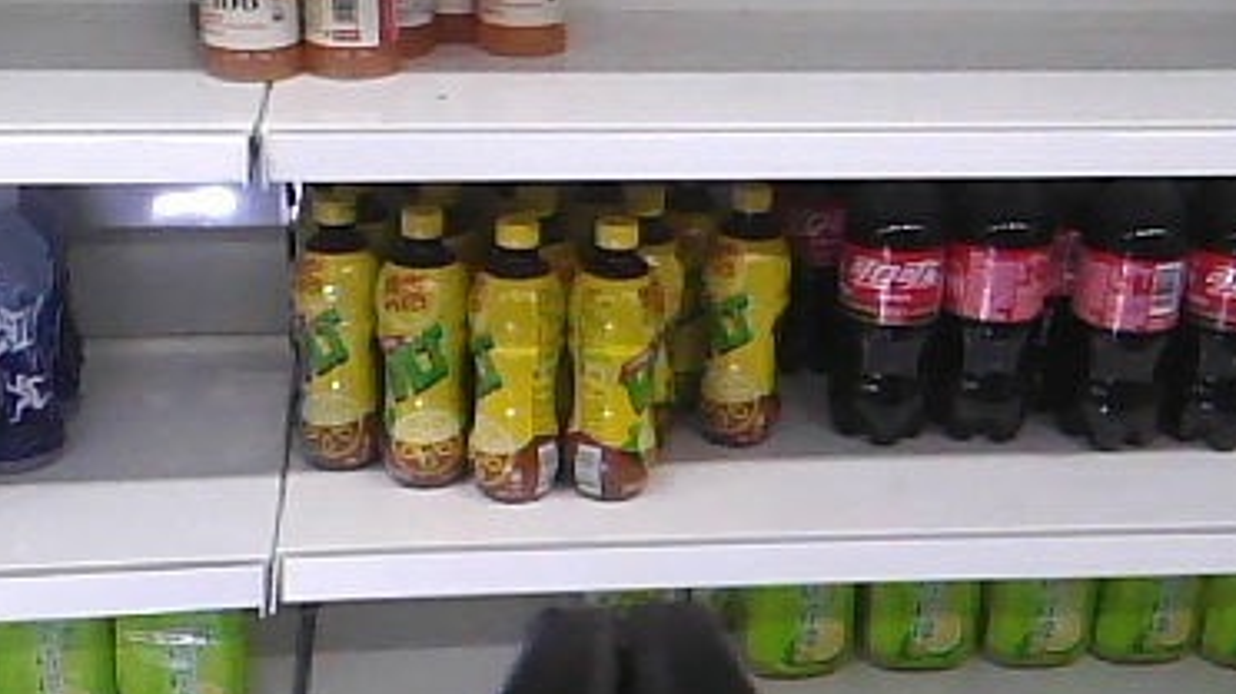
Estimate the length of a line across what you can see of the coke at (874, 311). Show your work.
Actual size ~ 7.1 cm
Edge pixels: (838, 308), (934, 316)
Size in the image = sqrt((934 - 838)**2 + (316 - 308)**2) = 96 px
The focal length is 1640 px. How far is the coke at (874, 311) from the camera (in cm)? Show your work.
Depth = focal length * actual size / size in the image = 1640 * 7.1 / 96 = 121.3 cm
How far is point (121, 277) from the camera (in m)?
1.384
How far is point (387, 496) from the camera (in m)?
1.180
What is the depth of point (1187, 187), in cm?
124.8
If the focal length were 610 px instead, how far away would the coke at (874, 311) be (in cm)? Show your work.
Depth = focal length * actual size / size in the image = 610 * 7.1 / 96 = 45.1 cm
